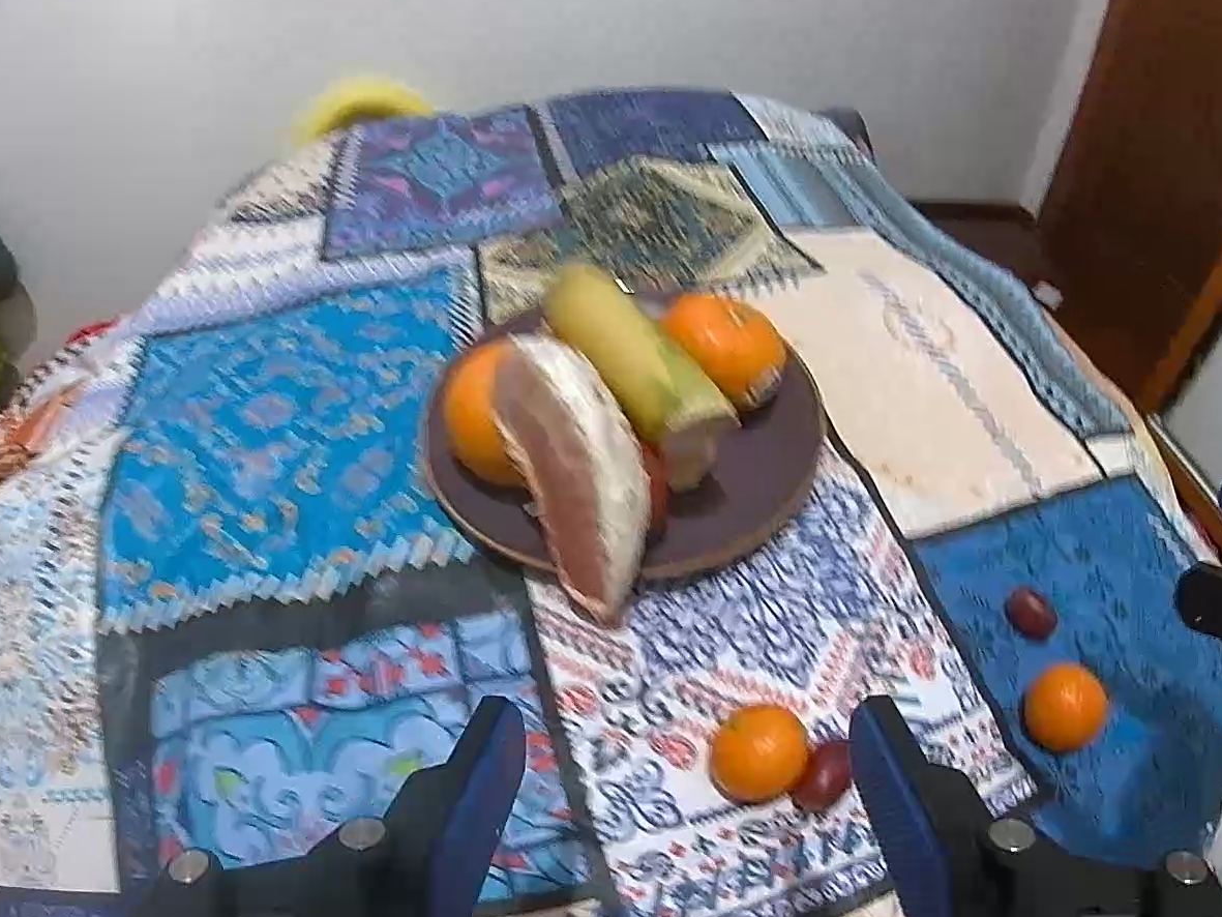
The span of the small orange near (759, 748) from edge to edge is 32 mm.
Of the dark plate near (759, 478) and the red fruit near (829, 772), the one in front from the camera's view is the red fruit.
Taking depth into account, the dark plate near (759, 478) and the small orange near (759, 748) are 130 mm apart.
